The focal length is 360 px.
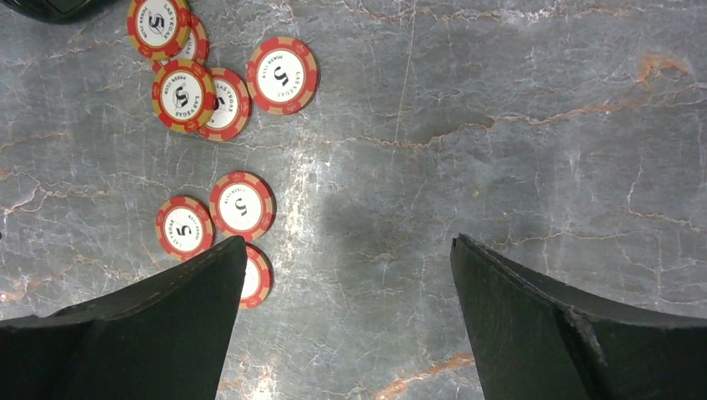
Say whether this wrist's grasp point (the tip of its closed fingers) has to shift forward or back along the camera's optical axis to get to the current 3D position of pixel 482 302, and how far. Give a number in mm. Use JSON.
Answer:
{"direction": "back", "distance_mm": 35}

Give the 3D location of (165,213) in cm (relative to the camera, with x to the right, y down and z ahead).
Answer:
(-11.2, 0.8, 21.6)

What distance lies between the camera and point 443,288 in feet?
0.607

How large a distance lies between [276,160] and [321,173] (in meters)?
0.027

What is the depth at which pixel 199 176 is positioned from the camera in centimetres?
21.1

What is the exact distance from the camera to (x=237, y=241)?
139mm

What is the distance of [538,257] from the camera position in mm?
172

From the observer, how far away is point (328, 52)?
0.183 meters

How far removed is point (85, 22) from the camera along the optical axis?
215 millimetres

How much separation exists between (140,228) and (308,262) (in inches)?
4.43

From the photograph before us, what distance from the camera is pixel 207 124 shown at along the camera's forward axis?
20.2 centimetres

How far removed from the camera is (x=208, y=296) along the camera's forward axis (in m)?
0.110

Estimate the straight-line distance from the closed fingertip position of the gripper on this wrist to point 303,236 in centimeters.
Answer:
5.6

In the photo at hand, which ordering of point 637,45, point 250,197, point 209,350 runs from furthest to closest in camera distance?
1. point 250,197
2. point 637,45
3. point 209,350

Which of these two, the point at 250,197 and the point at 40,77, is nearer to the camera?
the point at 250,197

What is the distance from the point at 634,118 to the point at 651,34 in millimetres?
35

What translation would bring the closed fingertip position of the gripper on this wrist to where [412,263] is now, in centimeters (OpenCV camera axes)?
(3.3, 1.6, 3.8)

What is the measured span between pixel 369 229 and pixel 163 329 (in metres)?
0.120

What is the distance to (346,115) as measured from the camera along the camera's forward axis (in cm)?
18.5

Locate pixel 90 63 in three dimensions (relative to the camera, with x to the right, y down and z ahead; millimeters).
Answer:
(-160, -84, 219)

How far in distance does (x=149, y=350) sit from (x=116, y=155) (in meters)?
0.187

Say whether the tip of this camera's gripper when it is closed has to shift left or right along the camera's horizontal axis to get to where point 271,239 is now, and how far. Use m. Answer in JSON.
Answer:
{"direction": "left", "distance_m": 0.044}

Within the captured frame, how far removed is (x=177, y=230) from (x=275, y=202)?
66mm

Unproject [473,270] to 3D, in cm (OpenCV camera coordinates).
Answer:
(4.1, 2.4, 12.3)

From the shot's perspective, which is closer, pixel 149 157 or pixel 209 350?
pixel 209 350

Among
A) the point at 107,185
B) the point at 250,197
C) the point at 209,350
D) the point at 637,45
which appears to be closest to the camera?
the point at 209,350

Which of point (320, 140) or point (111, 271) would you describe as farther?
point (111, 271)
